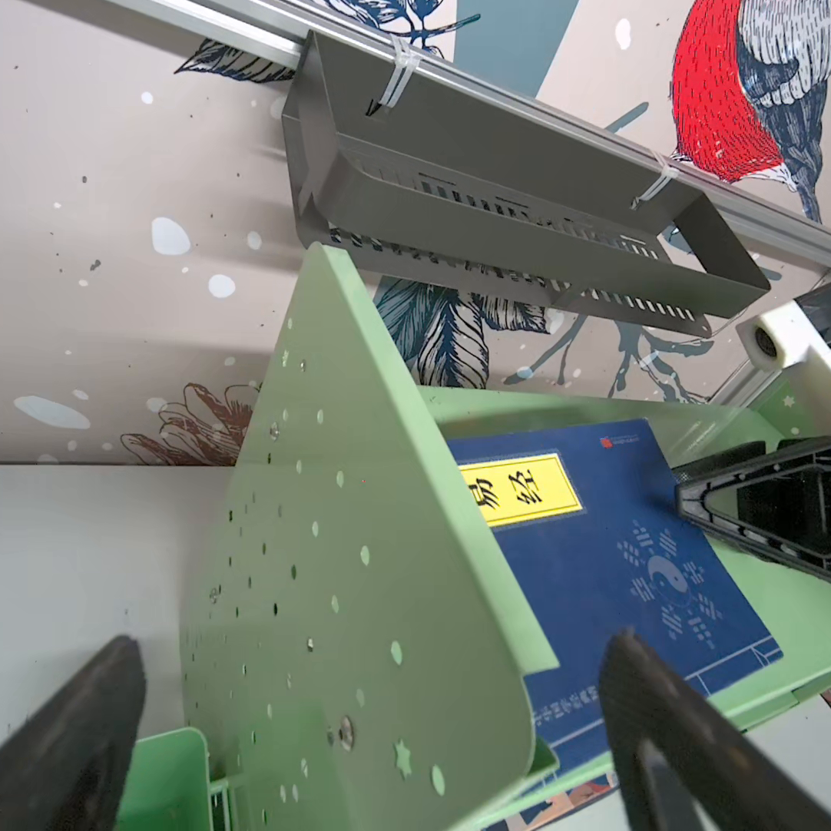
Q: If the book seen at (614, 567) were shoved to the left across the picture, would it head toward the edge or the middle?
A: The middle.
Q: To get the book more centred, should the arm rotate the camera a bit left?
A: No.
